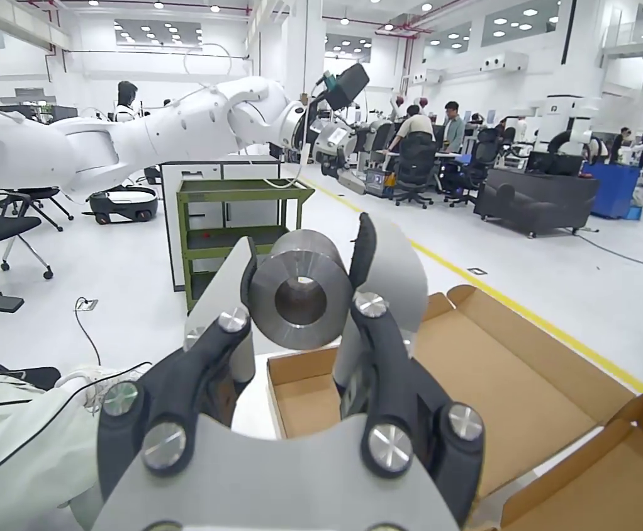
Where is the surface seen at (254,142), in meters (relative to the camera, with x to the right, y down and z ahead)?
(-0.119, -0.215, 0.498)

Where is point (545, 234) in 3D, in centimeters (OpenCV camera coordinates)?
(211.0, -29.8, 293.7)

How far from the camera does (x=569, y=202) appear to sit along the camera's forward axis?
260.6cm

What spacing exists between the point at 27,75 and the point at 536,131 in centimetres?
838.8

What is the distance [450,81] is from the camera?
18.701 ft

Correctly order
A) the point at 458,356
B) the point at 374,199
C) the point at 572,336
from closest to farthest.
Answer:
1. the point at 458,356
2. the point at 572,336
3. the point at 374,199

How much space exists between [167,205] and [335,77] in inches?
63.93

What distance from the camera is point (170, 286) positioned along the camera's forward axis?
1.967 meters

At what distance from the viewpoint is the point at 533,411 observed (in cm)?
46.5

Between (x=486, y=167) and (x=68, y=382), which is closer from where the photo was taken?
(x=68, y=382)

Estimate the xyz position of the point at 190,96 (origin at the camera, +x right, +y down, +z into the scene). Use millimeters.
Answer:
(-215, -277, 448)

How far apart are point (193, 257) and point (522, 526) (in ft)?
4.939

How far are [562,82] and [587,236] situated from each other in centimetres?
303.2

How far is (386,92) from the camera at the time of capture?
5.767 meters

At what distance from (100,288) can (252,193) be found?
1.338 m

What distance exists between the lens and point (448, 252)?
8.311 feet

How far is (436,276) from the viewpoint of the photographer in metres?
2.175

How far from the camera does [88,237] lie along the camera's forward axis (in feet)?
8.460

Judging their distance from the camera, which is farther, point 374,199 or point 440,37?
point 440,37

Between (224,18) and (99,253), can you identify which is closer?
(99,253)

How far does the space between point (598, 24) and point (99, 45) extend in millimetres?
8464

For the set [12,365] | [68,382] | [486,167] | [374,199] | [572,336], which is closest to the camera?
[68,382]

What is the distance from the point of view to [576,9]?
3960mm
